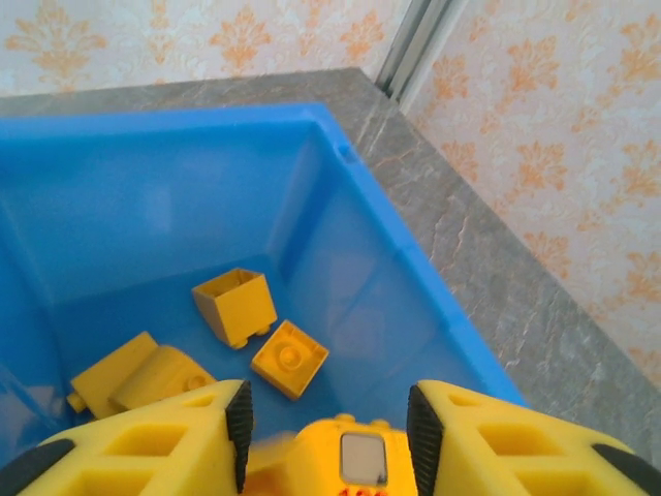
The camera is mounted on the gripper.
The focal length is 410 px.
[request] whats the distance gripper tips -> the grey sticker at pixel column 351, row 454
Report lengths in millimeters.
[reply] Looks like 80 millimeters.
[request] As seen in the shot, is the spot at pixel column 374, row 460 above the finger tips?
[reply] No.
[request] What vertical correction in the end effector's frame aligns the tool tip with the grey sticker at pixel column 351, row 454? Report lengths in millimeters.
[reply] Move 70 millimeters down.
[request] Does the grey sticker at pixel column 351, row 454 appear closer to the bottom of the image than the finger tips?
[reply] Yes.
